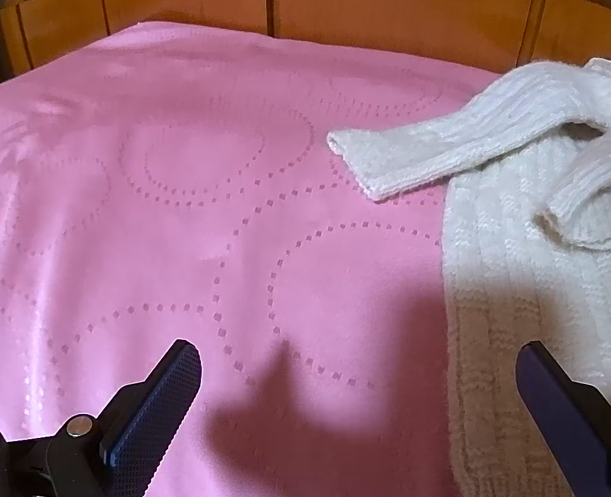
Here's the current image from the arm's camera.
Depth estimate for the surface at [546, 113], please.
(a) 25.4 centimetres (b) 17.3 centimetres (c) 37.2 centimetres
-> a
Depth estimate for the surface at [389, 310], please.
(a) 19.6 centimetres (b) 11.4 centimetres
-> a
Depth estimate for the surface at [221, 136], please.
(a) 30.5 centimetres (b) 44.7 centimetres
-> a
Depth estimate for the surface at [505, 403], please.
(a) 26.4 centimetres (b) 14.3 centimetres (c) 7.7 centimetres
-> b
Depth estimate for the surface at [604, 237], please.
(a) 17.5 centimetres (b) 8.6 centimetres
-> a
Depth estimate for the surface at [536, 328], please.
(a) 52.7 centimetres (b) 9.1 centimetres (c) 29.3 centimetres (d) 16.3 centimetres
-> d
